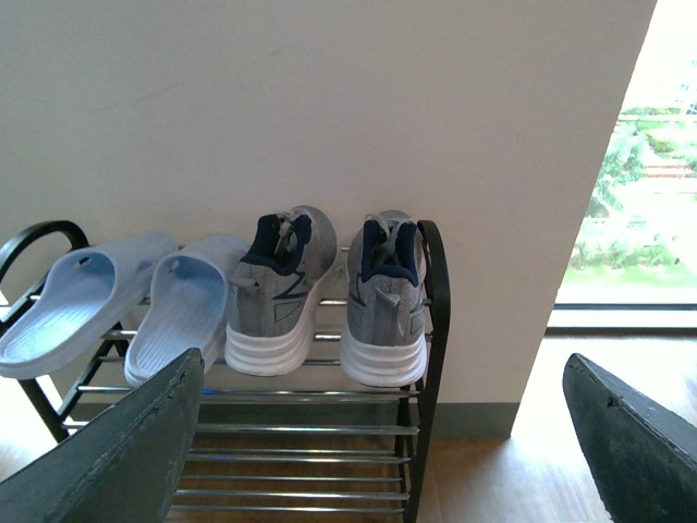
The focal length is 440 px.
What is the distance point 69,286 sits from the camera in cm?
44.7

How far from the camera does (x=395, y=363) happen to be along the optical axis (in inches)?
15.25

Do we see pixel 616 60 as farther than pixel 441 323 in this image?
Yes

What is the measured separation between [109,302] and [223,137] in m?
0.244

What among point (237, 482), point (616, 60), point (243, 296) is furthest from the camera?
point (237, 482)

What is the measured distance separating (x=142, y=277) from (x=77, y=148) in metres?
0.223

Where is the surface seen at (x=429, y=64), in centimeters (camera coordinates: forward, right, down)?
(49.3, 9.2, -23.0)

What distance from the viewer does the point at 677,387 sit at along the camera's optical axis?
1.083m

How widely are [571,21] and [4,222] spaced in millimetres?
774

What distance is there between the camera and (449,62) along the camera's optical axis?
0.491m

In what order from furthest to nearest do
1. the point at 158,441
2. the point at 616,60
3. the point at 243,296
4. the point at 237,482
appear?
the point at 237,482, the point at 616,60, the point at 243,296, the point at 158,441

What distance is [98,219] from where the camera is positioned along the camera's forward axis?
24.04 inches

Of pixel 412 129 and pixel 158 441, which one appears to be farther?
pixel 412 129

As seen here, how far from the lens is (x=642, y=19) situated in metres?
0.468

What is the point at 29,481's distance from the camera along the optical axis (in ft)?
0.199

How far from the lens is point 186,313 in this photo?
443mm

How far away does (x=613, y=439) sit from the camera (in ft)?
0.269

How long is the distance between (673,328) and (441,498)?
939mm

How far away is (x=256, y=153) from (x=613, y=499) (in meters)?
0.536

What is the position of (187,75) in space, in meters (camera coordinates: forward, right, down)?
(0.502, -0.188, -0.223)

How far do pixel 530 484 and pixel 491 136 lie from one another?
69.2cm

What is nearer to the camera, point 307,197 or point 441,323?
point 441,323

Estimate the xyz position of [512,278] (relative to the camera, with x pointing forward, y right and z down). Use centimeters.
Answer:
(65.8, 24.9, 1.8)
